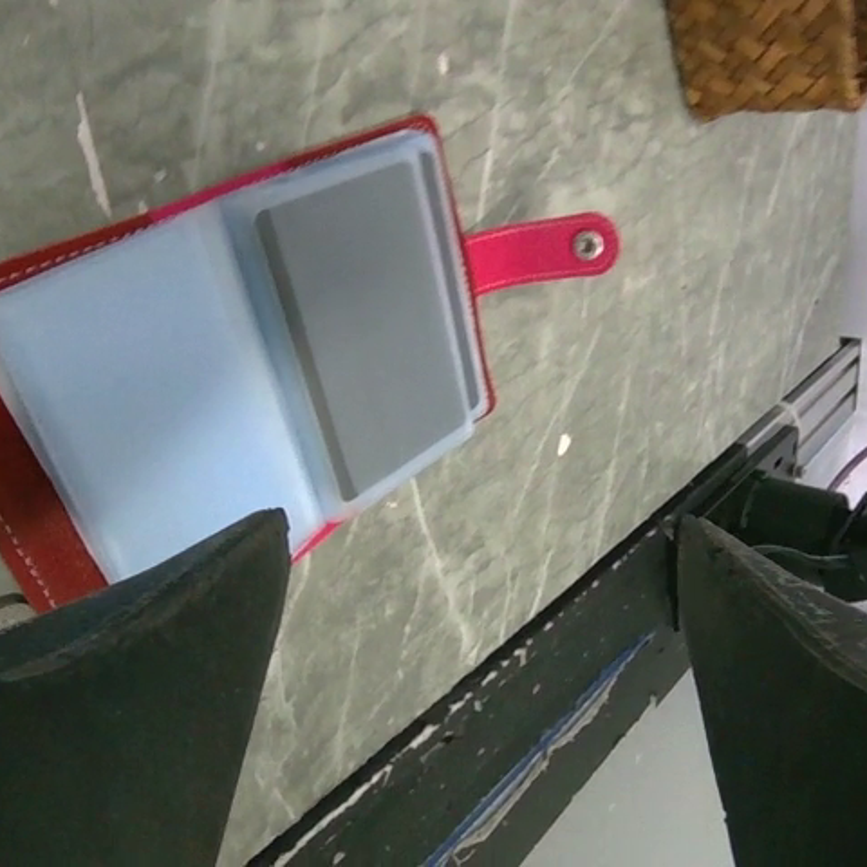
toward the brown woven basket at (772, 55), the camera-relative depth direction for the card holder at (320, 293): farther
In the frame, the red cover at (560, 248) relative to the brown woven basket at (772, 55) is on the left.
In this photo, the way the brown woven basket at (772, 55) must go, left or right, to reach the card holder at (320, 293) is left.
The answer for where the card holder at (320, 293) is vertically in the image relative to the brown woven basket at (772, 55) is down.
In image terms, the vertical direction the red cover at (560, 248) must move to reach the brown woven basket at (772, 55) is up.
